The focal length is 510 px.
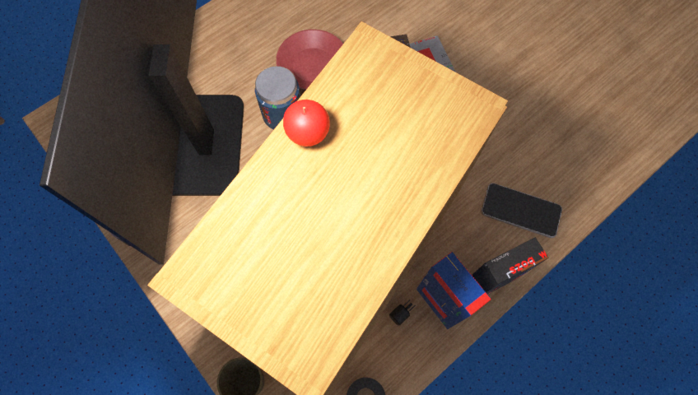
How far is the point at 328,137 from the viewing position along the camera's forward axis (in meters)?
0.683

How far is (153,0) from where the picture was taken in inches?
30.30

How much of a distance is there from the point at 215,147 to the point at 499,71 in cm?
61.0

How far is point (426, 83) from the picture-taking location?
2.339 feet

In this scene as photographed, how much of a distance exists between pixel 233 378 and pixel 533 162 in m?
0.685

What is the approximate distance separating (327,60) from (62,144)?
0.657 m

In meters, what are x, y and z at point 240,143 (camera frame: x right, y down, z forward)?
(-0.214, -0.107, 1.010)

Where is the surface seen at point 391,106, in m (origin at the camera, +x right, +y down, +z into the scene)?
(0.058, -0.125, 0.700)

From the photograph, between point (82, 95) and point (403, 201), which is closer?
point (82, 95)

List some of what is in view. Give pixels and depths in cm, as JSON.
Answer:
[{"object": "charger", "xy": [401, 313], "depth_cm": 87.2}, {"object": "plate", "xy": [307, 54], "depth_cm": 108.8}, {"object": "box", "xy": [509, 266], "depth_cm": 75.9}, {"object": "cup", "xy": [240, 378], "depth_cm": 85.9}]

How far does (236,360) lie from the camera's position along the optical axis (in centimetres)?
79.1

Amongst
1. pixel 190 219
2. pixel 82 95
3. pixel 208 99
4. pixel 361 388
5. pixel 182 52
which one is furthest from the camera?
pixel 208 99

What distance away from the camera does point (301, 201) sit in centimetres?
65.1

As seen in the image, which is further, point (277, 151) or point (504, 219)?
point (504, 219)

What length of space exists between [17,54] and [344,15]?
147.1 centimetres

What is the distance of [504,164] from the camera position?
100.4 centimetres

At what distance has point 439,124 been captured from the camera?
2.264ft

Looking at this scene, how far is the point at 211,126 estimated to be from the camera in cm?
100.1
